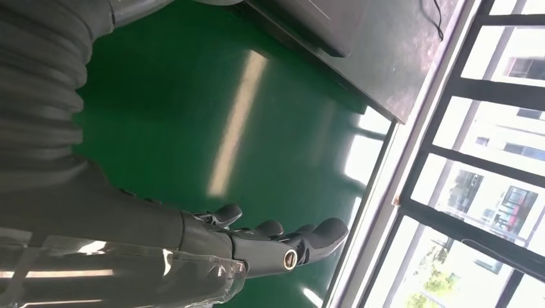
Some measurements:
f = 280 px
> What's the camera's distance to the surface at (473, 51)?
2.54 m
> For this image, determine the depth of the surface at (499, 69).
2.42 m
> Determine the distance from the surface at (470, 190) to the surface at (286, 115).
2.71 m
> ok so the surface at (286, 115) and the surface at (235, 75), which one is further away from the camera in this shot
the surface at (286, 115)
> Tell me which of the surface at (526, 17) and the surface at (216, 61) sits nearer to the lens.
the surface at (216, 61)
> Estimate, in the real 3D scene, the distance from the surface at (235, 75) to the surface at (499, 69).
3.00 m
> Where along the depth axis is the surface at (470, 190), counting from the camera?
2.44 m
